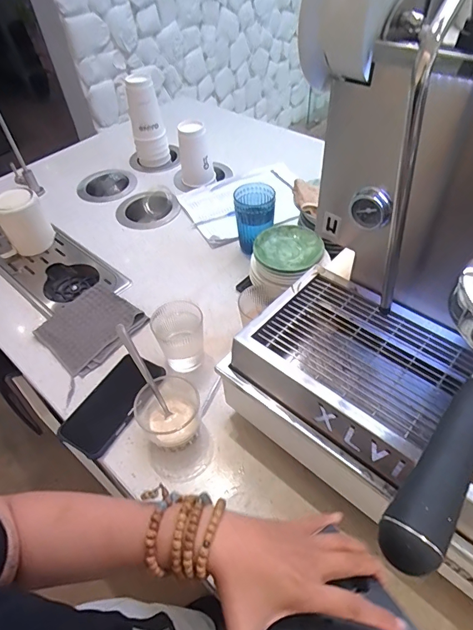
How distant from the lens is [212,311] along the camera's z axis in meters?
0.70

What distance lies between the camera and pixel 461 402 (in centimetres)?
26.1

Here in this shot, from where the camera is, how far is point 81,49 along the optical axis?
1471 millimetres

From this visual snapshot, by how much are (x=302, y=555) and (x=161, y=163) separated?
968 mm

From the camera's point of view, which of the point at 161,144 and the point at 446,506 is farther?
the point at 161,144

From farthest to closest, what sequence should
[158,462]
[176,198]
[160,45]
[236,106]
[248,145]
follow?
[236,106] > [160,45] > [248,145] > [176,198] > [158,462]

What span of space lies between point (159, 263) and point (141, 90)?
43.7 cm

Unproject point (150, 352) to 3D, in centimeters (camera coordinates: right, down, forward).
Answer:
(-14.8, 6.6, 68.7)

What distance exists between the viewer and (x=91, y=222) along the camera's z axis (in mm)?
921

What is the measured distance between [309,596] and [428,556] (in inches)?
4.64

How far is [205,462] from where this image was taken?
1.776 feet

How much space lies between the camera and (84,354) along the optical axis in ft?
2.14

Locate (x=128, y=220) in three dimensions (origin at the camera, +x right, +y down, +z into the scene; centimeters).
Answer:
(-24.5, -21.3, 90.3)

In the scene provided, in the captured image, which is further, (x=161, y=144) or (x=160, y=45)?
(x=160, y=45)

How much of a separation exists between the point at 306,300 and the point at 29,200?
1.894 feet

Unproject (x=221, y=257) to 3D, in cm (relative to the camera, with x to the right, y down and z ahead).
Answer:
(-3.0, -11.6, 79.4)

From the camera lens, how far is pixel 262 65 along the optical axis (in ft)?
7.01

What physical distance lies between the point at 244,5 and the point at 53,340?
198.7 centimetres

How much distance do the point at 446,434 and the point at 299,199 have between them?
52.0cm

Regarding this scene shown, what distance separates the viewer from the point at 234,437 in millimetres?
558

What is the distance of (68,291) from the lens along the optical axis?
77.9 centimetres

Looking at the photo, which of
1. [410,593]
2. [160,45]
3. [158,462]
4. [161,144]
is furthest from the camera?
[160,45]

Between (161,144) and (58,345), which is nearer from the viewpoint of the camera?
(58,345)
